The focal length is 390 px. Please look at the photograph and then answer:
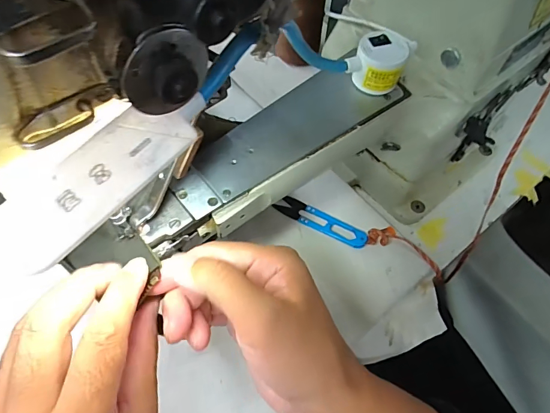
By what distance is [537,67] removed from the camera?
1.148 ft

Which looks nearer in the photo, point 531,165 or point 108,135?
point 108,135

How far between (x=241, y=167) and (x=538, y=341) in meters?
0.57

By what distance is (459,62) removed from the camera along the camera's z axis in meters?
0.29

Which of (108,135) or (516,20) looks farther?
(516,20)

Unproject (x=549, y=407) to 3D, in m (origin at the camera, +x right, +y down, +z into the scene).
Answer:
(0.453, 0.332, 0.645)

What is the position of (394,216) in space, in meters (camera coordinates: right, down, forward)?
(0.130, 0.011, 0.423)

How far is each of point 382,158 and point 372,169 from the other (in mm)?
41

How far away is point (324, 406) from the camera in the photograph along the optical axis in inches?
8.29

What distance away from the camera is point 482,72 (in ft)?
0.94

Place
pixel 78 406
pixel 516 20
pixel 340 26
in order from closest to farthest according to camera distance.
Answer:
pixel 78 406 < pixel 516 20 < pixel 340 26

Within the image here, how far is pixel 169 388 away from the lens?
320mm

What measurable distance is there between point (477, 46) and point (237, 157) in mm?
185

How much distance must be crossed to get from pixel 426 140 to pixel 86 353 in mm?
288

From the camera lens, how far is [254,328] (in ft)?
0.64

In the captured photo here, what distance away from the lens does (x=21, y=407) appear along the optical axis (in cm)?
16.5

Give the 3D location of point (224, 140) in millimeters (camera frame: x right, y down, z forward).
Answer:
(-36, -47, 279)

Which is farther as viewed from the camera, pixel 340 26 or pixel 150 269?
pixel 340 26

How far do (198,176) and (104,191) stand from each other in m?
0.13

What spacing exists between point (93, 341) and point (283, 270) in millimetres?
104

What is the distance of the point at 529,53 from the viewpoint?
1.053ft

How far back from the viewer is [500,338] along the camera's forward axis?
658 mm

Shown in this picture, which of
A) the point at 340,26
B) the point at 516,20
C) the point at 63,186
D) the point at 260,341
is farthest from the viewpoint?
the point at 340,26
